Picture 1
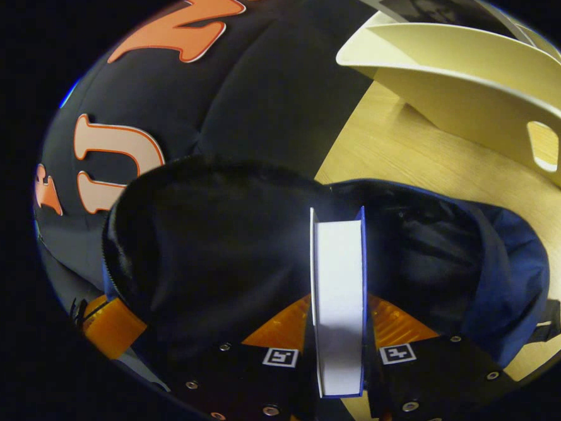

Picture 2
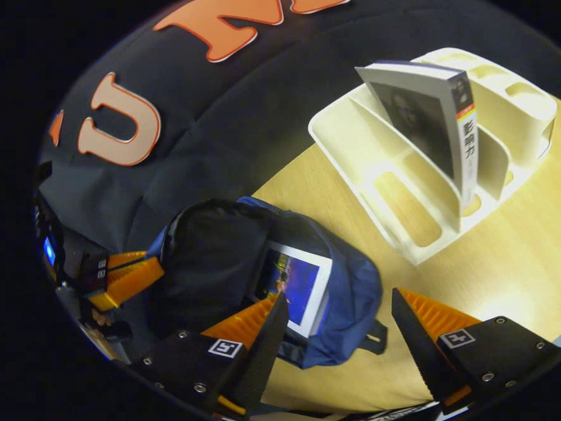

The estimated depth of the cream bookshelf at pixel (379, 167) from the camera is 34.5cm.
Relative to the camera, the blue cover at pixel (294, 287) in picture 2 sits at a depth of 30.9cm.
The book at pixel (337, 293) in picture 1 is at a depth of 11.9cm.
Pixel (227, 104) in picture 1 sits 33.5cm from the camera.
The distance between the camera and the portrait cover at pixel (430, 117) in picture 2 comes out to 14.4cm.
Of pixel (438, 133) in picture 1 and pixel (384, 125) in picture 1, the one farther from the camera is pixel (384, 125) in picture 1.
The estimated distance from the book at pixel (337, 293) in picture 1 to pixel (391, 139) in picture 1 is 31.2cm.
